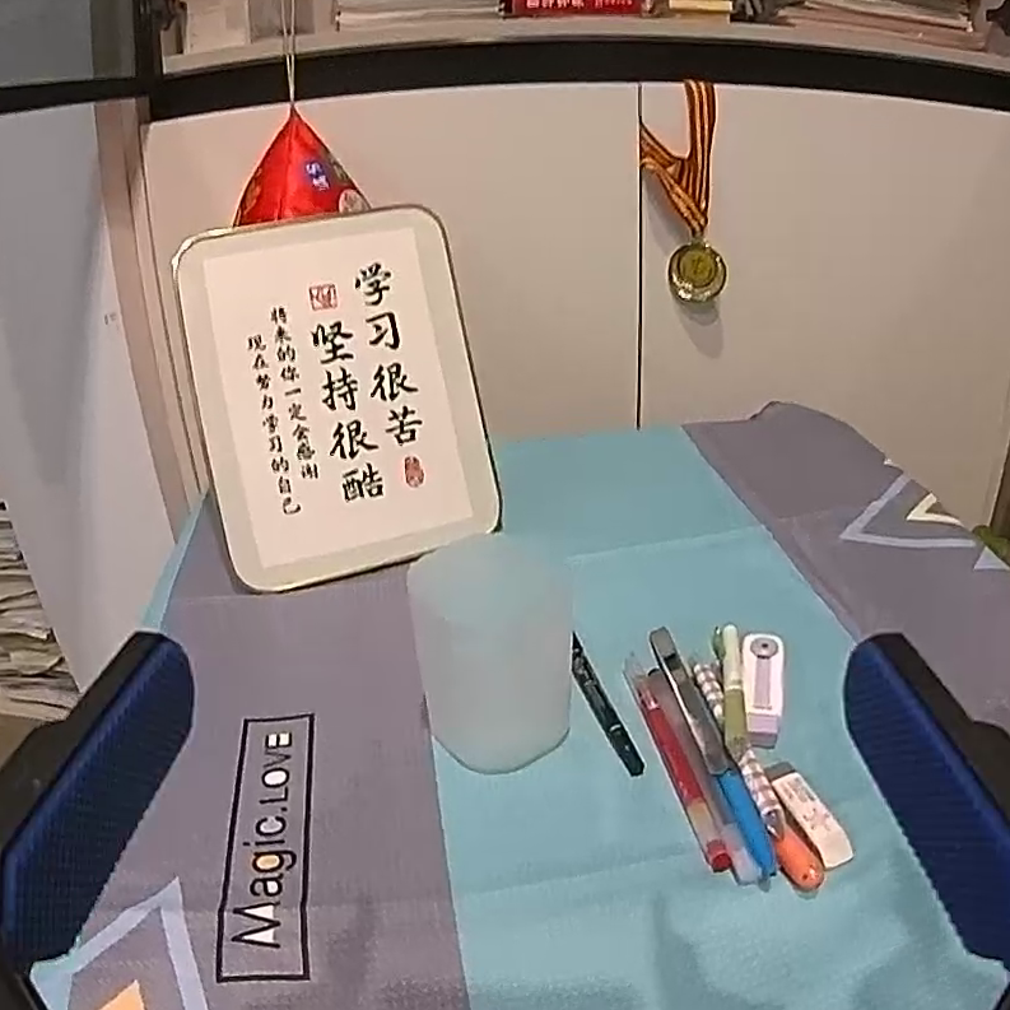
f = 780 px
Prompt: Tell me which of the white-and-pink correction tape and the frosted translucent cup sits nearer to the lens.
Response: The frosted translucent cup.

Prompt: Give your best guess for how wide the frosted translucent cup is. In meters, please.
Response: 0.071 meters.

Prompt: Depth of the tablecloth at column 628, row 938 from the viewer? In meters, please.
Response: 0.264 meters.

Prompt: Who is nearer to the camera, the black pen or the white eraser?
Response: The white eraser.

Prompt: In this picture, how far from the camera is the hanging medal? In meters, please.
Response: 0.800 meters.

